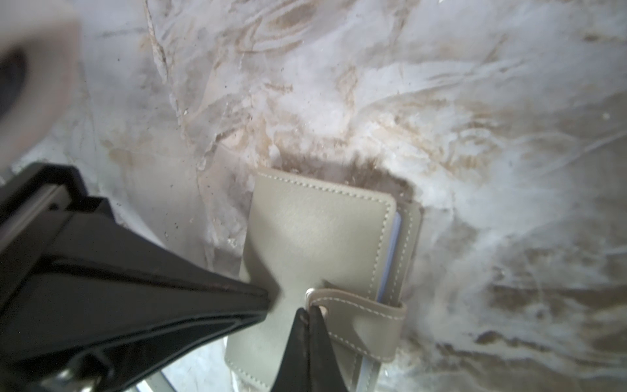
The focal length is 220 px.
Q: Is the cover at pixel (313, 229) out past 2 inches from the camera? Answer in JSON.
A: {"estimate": true}
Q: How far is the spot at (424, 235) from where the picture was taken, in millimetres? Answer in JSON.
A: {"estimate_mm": 101}
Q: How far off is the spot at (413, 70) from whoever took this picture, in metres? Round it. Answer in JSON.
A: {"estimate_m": 0.10}
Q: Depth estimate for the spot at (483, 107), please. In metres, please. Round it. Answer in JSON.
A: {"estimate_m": 0.09}
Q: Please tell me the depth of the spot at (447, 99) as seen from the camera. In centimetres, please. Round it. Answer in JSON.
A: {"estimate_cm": 10}
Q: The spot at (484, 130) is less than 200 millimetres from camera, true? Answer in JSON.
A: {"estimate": true}
